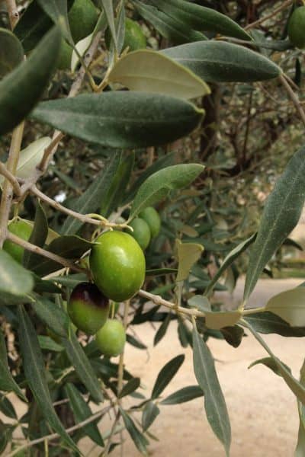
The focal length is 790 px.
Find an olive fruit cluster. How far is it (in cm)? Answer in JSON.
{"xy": [107, 286], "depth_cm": 26.3}
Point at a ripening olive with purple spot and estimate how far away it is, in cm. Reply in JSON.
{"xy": [88, 308], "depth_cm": 27.7}
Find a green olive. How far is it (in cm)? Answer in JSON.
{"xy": [117, 265], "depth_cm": 25.9}
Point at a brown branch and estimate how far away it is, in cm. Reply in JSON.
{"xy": [73, 212], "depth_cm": 25.2}
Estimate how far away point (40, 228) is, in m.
0.256
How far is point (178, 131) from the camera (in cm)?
20.1
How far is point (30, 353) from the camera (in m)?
0.301
